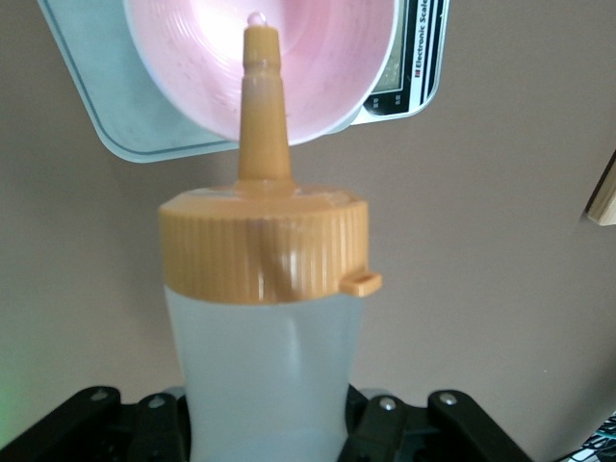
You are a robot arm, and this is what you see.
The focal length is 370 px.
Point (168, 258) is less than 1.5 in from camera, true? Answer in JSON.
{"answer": false}
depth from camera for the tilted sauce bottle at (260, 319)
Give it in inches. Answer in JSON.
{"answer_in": 3.1}
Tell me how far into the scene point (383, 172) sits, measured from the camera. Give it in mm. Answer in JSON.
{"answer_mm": 285}
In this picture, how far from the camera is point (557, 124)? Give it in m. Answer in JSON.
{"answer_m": 0.289}
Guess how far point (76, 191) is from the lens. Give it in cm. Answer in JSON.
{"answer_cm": 24.9}
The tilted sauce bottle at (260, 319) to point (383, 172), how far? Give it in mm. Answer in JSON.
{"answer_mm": 227}
